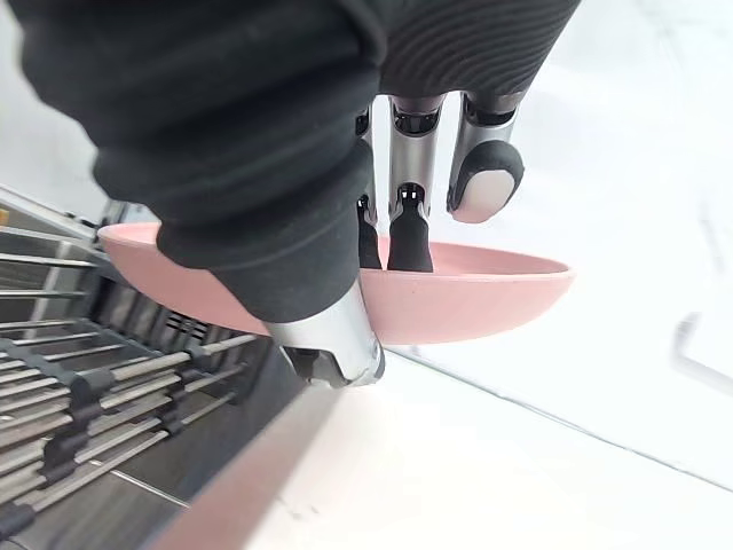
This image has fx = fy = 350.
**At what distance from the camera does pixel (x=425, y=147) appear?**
14.4 cm

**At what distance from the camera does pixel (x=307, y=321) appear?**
7.4 cm

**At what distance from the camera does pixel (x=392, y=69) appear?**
7.0 cm

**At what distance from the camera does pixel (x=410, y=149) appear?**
14.4 cm

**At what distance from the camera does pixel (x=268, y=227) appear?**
5.1 cm

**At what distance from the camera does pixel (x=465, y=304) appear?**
9.8 cm

